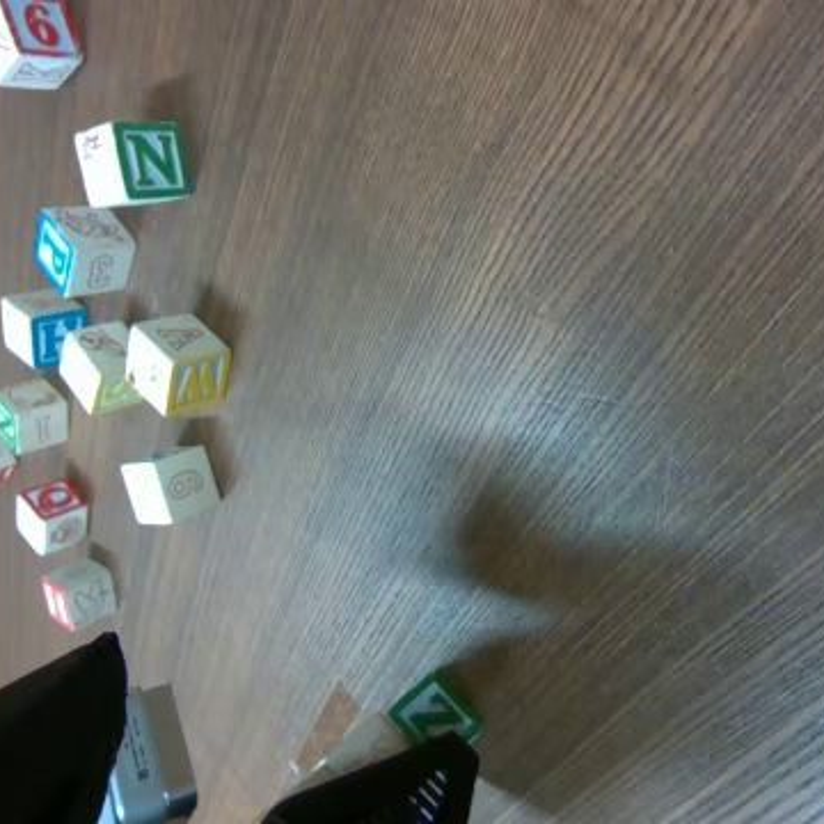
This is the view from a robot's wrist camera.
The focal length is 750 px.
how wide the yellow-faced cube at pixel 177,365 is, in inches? Something like 1.7 in.
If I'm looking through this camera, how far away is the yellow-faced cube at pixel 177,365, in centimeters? Roughly 30.4 cm.
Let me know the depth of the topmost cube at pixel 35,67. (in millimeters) Somewhere near 325 mm.
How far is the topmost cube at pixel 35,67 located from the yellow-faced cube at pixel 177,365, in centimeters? The distance is about 15.3 cm.
